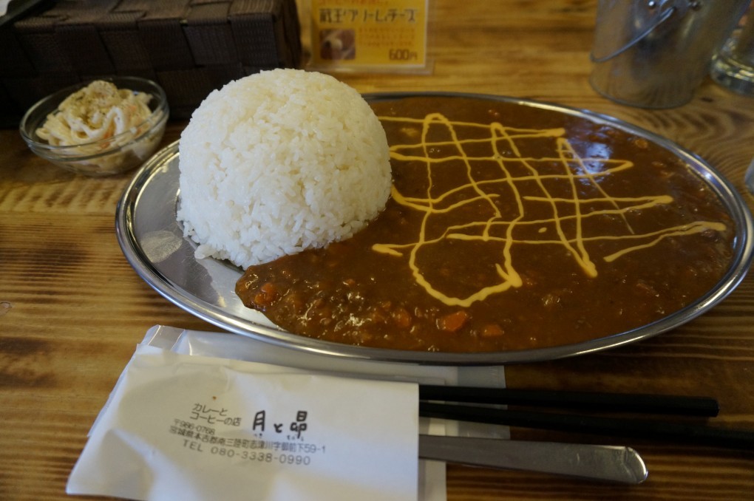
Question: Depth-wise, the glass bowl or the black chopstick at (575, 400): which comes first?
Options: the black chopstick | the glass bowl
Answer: the black chopstick

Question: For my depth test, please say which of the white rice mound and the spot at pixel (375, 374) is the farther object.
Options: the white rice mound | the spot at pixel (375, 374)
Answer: the white rice mound

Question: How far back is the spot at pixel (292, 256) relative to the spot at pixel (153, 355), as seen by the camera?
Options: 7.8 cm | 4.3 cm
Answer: 4.3 cm

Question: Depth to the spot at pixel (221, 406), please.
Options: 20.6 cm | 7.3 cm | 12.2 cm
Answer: 20.6 cm

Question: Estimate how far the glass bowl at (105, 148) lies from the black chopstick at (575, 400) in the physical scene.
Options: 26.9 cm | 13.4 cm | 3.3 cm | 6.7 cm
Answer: 26.9 cm

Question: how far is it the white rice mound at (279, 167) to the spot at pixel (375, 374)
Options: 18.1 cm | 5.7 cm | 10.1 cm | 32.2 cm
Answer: 10.1 cm

